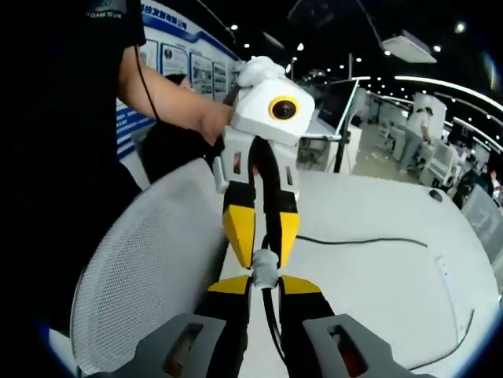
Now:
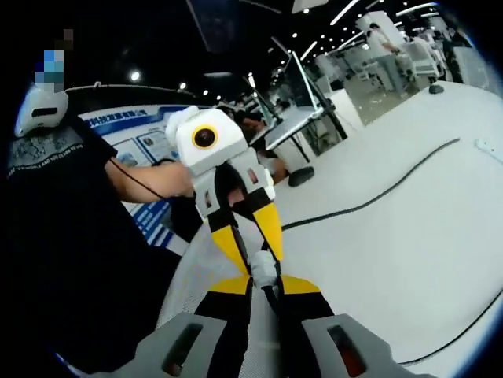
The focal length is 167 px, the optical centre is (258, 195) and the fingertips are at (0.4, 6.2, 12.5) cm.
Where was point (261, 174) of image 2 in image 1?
[295, 179]
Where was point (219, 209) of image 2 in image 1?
[247, 184]
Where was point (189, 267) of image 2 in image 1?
[147, 204]
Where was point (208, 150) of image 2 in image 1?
[271, 120]
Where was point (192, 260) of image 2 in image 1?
[154, 199]
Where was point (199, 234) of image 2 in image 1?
[171, 175]
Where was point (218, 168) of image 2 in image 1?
[257, 139]
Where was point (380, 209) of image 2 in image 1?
[339, 253]
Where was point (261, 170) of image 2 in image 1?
[295, 175]
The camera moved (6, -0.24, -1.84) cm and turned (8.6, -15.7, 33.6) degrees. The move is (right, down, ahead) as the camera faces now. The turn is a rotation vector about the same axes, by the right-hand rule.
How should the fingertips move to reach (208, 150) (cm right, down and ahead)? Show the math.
Same point in image 1: (271, 120)
Lens distortion: small
Without the rotation = (271, 120) rotated by (-8.6, 15.7, -33.6) degrees = (278, 138)
Shift in x = 278 - 208 = 70 px
Pixels from centre = 278 - 258 = 20 px
Depth = (focal length * move right - pixels from centre * move ahead) / shift = (167 * 6 - 20 * (-1.84)) / 70 = (1002 - (-36.8)) / 70 = 1038.8 / 70 = 14.8 cm
Right of the camera: about -4.8 cm
Down from the camera: about -4.2 cm
Offset = (right, down, depth) - fingertips = (-4.8, -4.2, 14.8) - (0.4, 6.2, 12.5) = (-5.2, -10.4, 2.3) cm
Between the fingers? no
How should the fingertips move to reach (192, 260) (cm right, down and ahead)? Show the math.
Same point in image 1: (154, 199)
Lens distortion: too large to triangulate
Estimated depth: about 28.0 cm
Right of the camera: about -12.4 cm
Down from the camera: about 12.2 cm
Offset = (right, down, depth) - fingertips = (-12.4, 12.2, 28.0) - (0.4, 6.2, 12.5) = (-12.8, 6.0, 15.5) cm
Between the fingers? no
